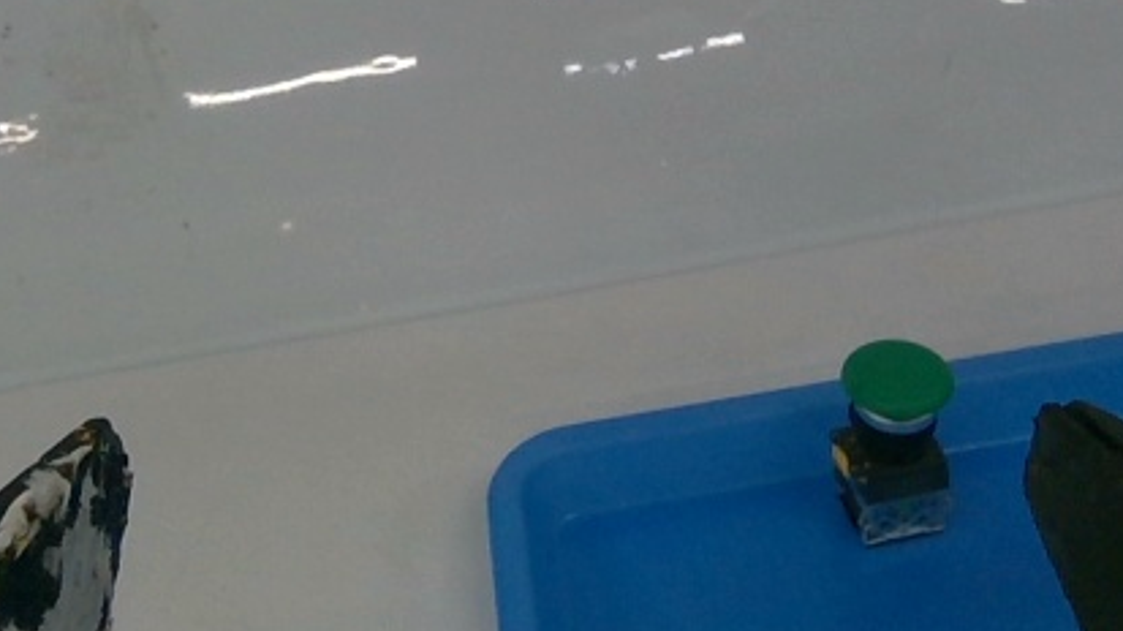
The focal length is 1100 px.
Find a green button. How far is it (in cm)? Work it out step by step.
Position in the image: (895, 382)
Opposite edges: (841, 380), (953, 380)
Apparent size = 953 − 841 = 112 px
Actual size ≈ 3.8 cm
Depth = focal length × actual size / apparent size = 1100 × 3.8 / 112 = 37.3 cm
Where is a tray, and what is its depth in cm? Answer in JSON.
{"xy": [672, 548], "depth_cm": 43.2}
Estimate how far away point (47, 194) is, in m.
0.591
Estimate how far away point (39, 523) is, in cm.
8.2
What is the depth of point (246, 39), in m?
0.575
